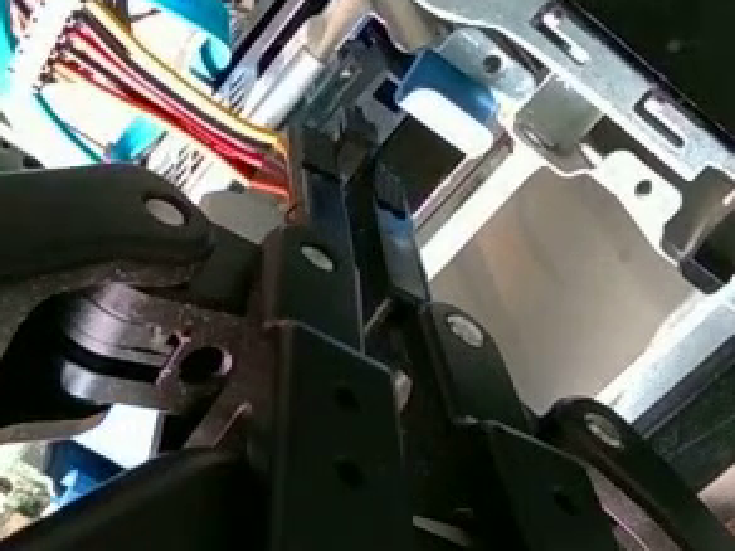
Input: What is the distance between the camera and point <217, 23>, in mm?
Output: Approximately 203 mm
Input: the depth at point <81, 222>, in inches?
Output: Approximately 3.9 in
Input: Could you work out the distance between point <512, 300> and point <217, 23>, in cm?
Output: Approximately 11.3 cm
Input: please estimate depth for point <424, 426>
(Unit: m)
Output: Approximately 0.114 m
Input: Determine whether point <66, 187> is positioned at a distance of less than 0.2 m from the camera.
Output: Yes
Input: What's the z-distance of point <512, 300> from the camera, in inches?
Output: Approximately 10.7 in
